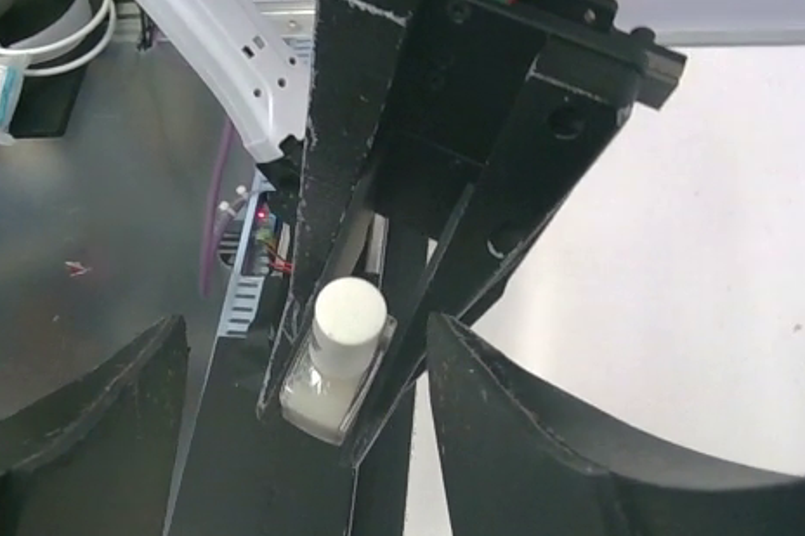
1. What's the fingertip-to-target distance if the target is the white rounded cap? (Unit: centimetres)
Around 1.2 cm
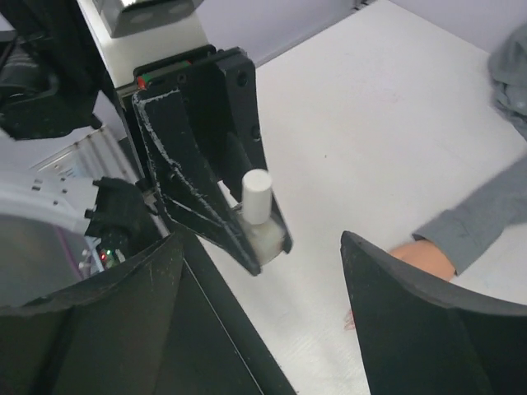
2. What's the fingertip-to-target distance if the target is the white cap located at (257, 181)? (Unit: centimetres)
Around 3.3 cm
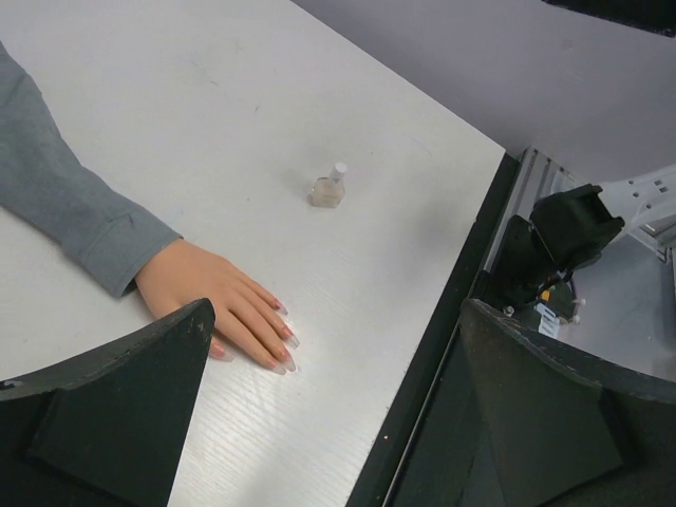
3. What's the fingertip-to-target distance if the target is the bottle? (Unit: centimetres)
Around 38.4 cm
